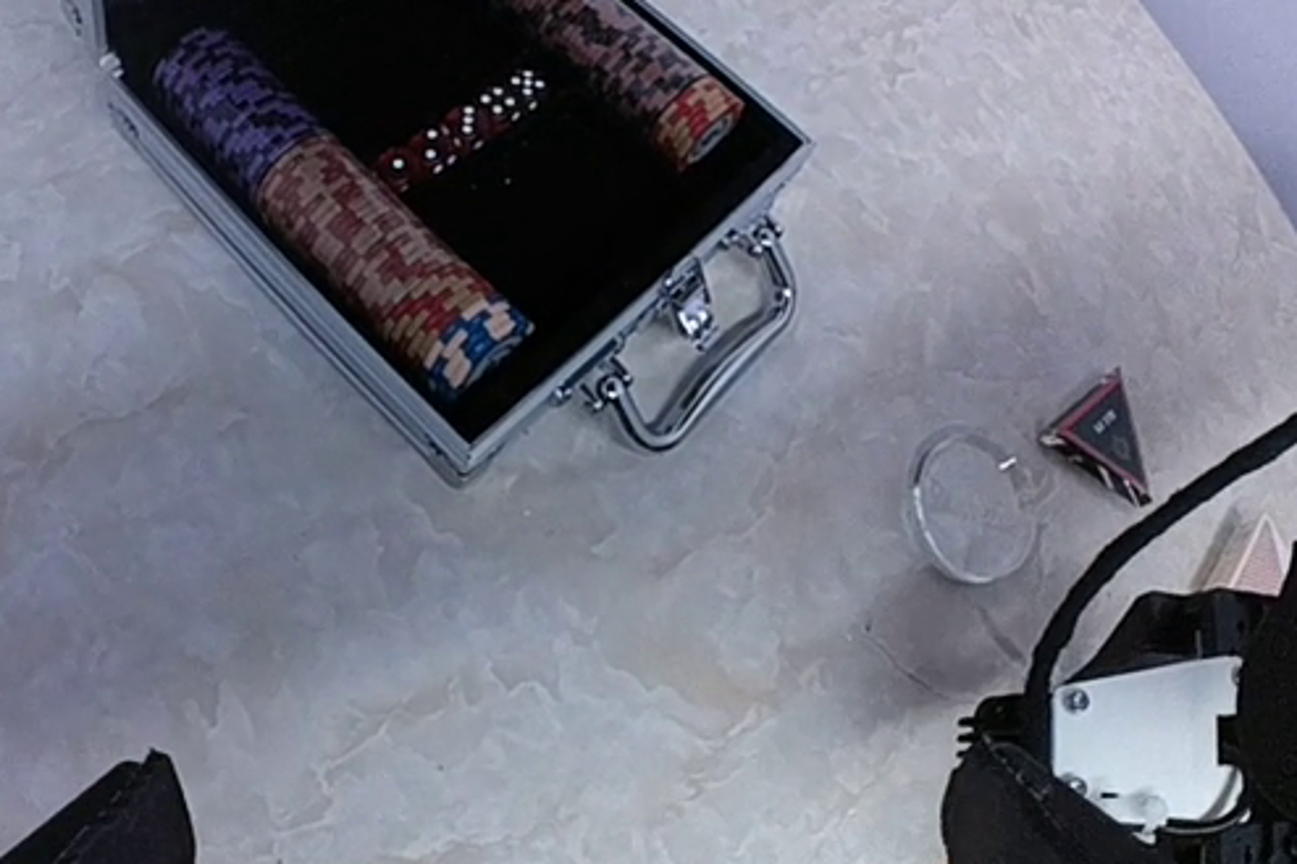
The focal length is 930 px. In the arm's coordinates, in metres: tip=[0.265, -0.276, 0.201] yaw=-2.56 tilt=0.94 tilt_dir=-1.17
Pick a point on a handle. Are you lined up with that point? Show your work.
Handle: at (741, 345)
Where the gripper would land if lowered straight down: (417, 801)
Gap right in the picture ~ 0.116 m
Gap up in the picture ~ 0.163 m
Picture right, in the arm's axes = (cos(yaw), sin(yaw)) = (cos(-2.56), sin(-2.56)) = (-0.836, -0.549)
Picture up, in the arm's axes = (-sin(yaw), cos(yaw)) = (0.549, -0.836)
Move = gap right * picture right + gap up * picture up = 0.116 * (-0.836, -0.549) + 0.163 * (0.549, -0.836) = (-0.007, -0.200) m
Goal = tip + move = (0.265, -0.276) + (-0.007, -0.200) = (0.258, -0.476) m
Length of the move = sqrt((-0.007)**2 + (-0.200)**2) = 0.200 m
Lined up (within 0.02 m)? 0.200 >= 0.02, so no
